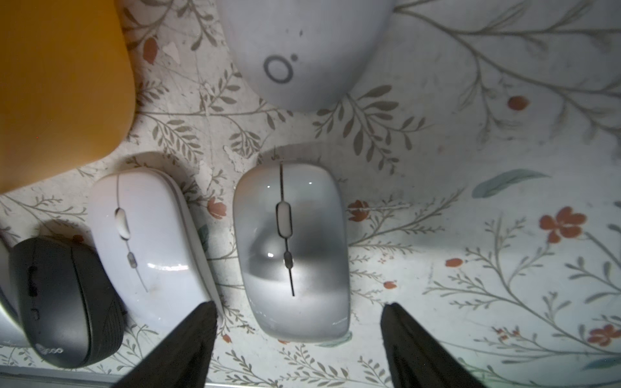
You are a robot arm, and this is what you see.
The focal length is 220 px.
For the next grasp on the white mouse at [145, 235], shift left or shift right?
Left.
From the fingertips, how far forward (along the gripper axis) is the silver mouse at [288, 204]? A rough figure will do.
1 inch.
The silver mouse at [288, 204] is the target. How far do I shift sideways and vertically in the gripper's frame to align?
Move 0.3 inches to the left and 1.4 inches up.
